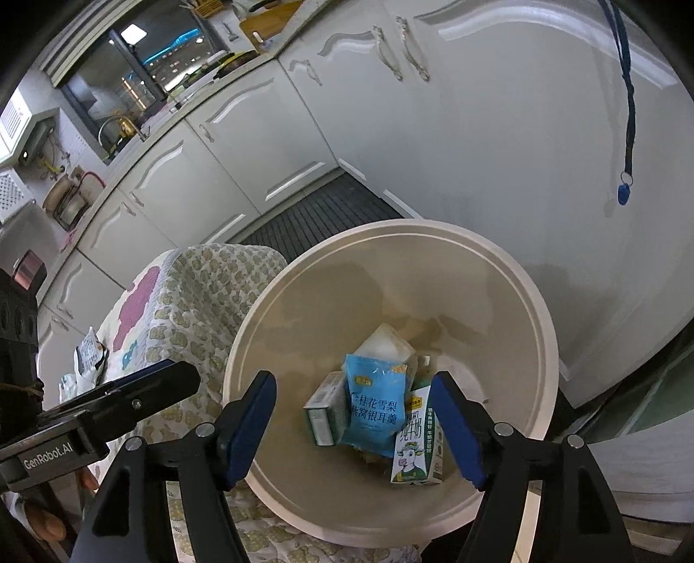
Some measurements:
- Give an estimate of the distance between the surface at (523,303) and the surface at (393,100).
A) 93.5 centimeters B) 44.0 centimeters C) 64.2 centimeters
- B)
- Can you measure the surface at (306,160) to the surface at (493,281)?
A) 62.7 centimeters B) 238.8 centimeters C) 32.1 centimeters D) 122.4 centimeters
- D)
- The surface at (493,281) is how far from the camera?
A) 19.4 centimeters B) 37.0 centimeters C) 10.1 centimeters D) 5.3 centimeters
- A)
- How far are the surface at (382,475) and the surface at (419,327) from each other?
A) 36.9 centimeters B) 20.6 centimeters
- B)
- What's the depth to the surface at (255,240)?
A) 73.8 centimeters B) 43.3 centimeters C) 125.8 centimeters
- C)
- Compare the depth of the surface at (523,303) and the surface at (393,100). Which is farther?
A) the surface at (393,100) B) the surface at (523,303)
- A)
